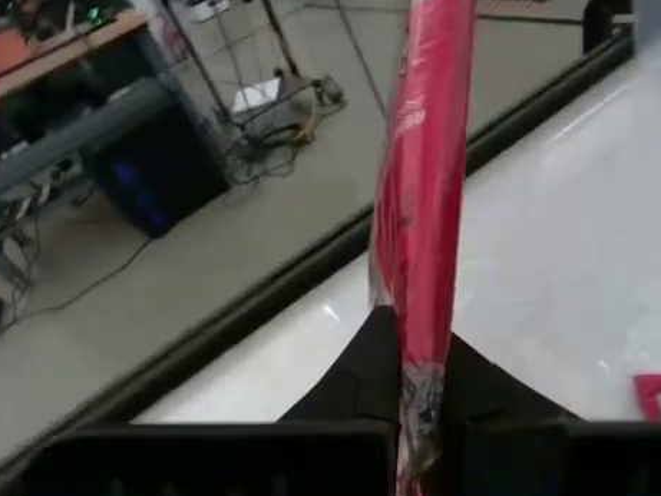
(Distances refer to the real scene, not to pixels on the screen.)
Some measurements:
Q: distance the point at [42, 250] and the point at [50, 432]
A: 2.72 meters
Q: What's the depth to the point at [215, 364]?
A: 0.29 meters
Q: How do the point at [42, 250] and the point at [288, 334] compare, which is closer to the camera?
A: the point at [288, 334]
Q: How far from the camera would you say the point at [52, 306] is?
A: 2.12 meters
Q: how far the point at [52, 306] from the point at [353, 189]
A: 1.44 meters
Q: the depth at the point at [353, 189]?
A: 1.96 meters
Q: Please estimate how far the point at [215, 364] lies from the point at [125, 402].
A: 0.05 meters
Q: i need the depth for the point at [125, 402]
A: 0.28 meters
